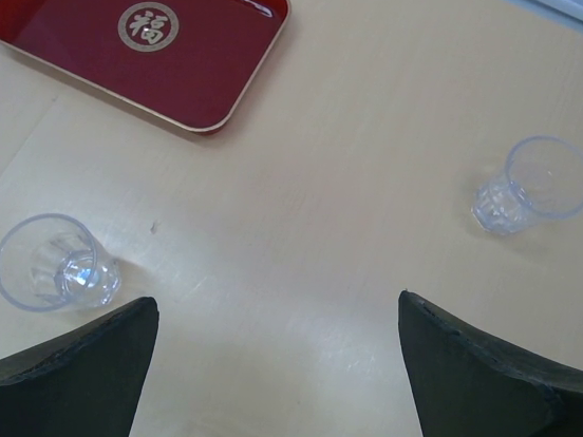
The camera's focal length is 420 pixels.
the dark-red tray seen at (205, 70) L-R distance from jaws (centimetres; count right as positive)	-7
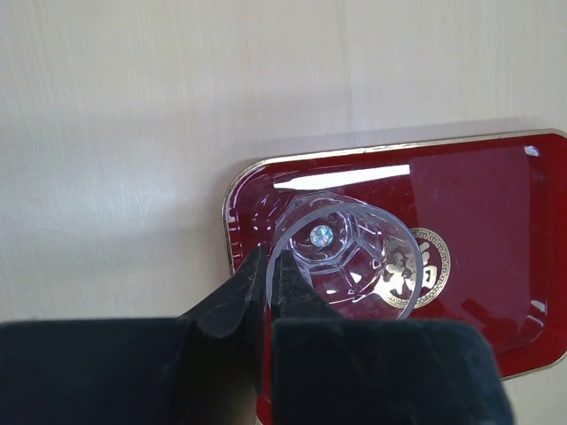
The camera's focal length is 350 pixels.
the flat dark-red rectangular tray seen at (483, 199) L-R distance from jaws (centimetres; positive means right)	14
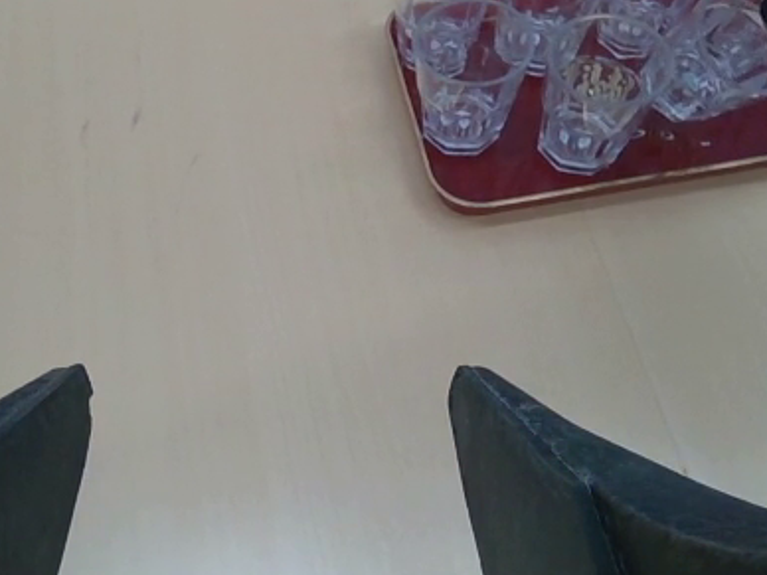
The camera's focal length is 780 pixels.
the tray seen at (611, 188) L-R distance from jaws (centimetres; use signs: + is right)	18
